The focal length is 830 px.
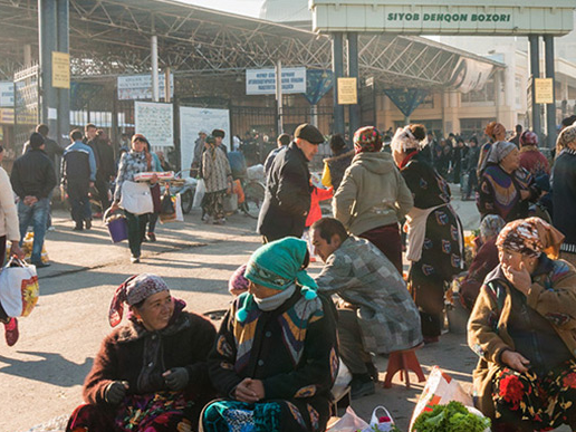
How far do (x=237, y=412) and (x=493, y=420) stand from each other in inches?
50.0

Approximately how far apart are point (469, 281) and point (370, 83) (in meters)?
36.2

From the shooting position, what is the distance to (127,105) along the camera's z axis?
2907cm

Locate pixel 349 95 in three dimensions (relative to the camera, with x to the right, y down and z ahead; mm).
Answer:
(1614, -3137, 21473)

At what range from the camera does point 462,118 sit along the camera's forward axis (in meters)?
49.5

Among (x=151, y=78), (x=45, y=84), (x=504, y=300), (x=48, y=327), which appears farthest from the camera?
(x=151, y=78)

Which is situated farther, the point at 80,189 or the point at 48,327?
the point at 80,189

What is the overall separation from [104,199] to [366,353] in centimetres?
1138

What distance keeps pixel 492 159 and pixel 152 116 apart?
1232 centimetres

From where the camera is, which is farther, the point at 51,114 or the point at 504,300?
the point at 51,114

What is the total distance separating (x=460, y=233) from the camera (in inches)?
278

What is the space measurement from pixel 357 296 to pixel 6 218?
319 centimetres

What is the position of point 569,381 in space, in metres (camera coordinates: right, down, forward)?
(1.36, 0.80, 3.95)

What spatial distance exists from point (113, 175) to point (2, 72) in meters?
26.7

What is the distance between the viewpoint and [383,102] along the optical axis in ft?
168

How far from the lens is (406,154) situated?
23.5 ft

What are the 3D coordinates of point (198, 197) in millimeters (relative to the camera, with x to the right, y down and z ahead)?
(-1873, -396, 17275)

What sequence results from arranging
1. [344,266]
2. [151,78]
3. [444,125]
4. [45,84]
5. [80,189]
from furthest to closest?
[444,125]
[151,78]
[45,84]
[80,189]
[344,266]

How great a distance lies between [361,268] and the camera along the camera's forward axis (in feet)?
17.9

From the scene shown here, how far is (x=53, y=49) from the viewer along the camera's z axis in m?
17.7

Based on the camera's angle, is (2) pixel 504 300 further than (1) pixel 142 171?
No

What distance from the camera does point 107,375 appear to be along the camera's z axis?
4.19 metres

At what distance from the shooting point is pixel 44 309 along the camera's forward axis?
865 cm
